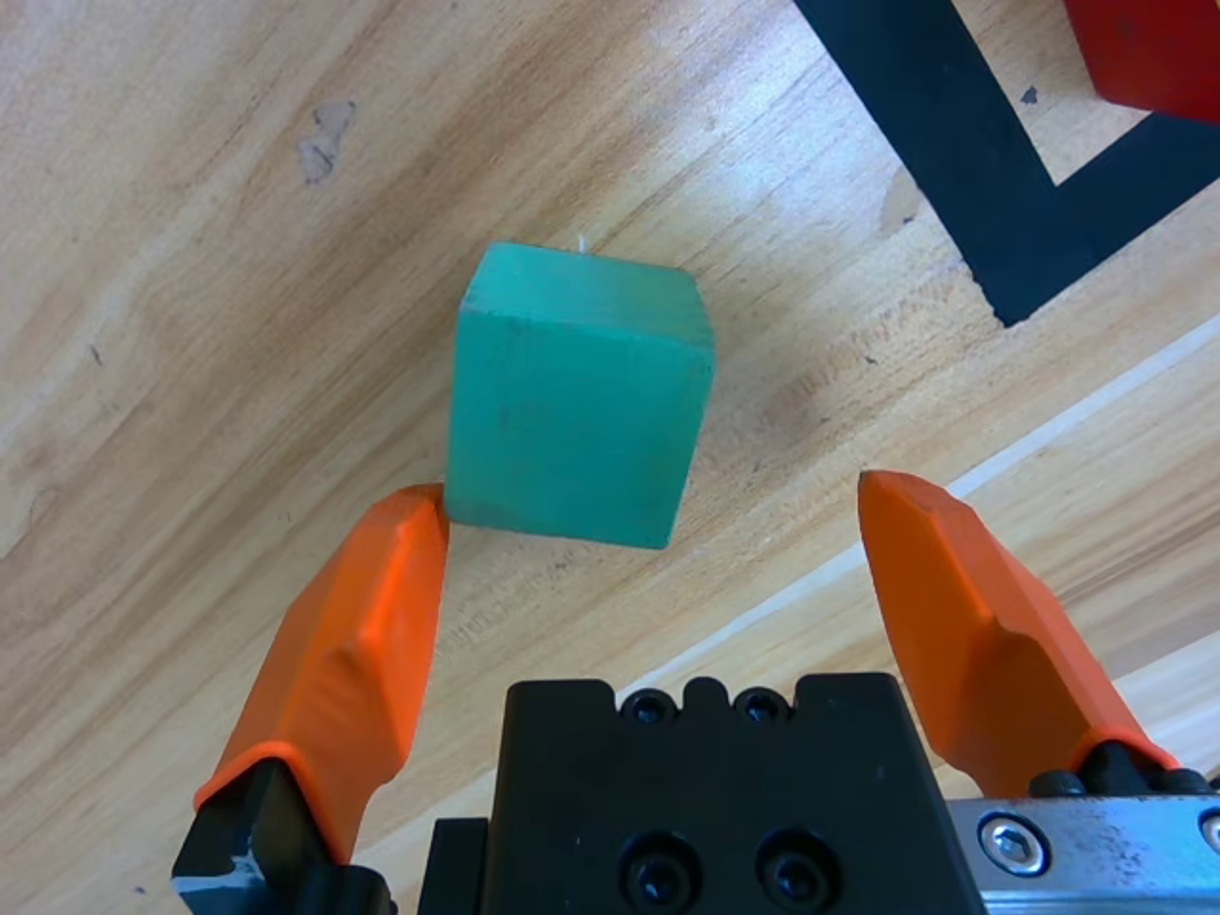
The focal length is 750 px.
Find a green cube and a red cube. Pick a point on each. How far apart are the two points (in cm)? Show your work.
Green cube: pixel (576, 395), depth ≈ 11.9 cm
Red cube: pixel (1154, 46), depth ≈ 11.4 cm
Difference across the image ≈ 10.3 cm
Depth difference = 11.9 - 11.4 = 0.5 cm
Total distance = sqrt(difference across the image^2 + depth difference^2) = sqrt(10.3^2 + 0.5^2) = 10.3 cm
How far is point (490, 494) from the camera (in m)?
0.129
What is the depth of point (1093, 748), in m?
0.085
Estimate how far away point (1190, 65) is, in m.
0.108
